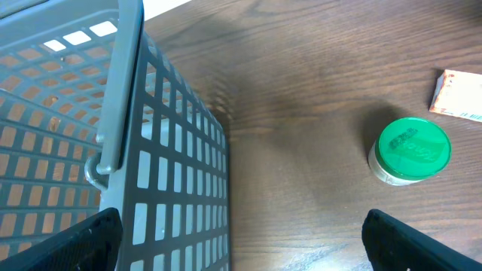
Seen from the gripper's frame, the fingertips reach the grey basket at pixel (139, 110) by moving 0.068 m to the left, 0.016 m up and 0.083 m forward.
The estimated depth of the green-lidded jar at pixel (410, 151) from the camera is 0.249 m.
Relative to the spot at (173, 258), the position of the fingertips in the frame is higher.
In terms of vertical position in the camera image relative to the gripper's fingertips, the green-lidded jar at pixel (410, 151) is further up.
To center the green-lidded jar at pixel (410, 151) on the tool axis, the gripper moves 0.173 m to the right and 0.052 m down.
